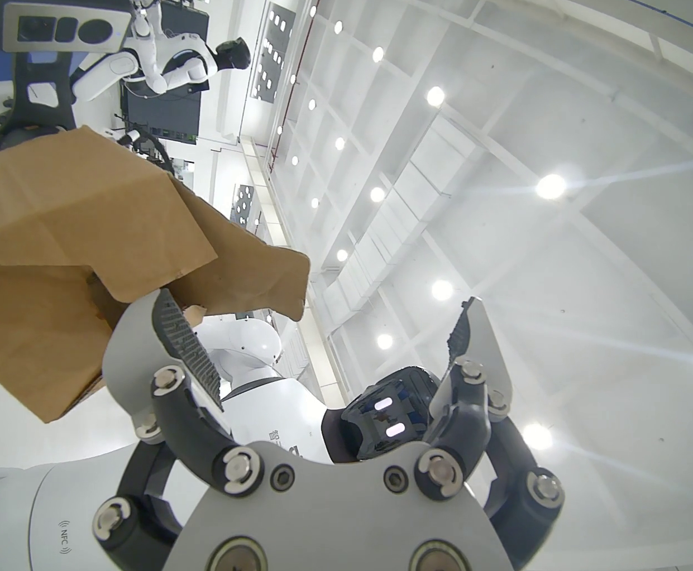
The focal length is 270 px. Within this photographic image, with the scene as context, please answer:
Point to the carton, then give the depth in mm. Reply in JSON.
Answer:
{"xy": [100, 225], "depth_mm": 82}

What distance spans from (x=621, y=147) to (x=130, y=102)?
6.77 m

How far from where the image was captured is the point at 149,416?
0.07 metres

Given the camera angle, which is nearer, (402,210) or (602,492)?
(602,492)

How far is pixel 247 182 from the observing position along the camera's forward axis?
7.06m

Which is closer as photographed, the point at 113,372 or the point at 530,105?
the point at 113,372

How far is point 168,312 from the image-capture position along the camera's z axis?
0.308 ft

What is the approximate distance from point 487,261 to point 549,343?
1314 millimetres

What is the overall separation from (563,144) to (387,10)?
11.921ft

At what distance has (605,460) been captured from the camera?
261.6cm

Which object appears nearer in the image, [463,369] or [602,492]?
[463,369]

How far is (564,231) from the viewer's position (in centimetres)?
319.6

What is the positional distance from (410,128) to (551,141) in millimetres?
2025

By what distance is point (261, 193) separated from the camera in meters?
6.89

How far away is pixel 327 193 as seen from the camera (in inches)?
226.51

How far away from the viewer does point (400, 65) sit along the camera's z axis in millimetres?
4167

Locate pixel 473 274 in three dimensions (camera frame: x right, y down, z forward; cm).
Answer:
(189.5, -16.7, 403.0)

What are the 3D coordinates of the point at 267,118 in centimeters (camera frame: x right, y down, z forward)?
(-211.4, -446.0, 703.4)
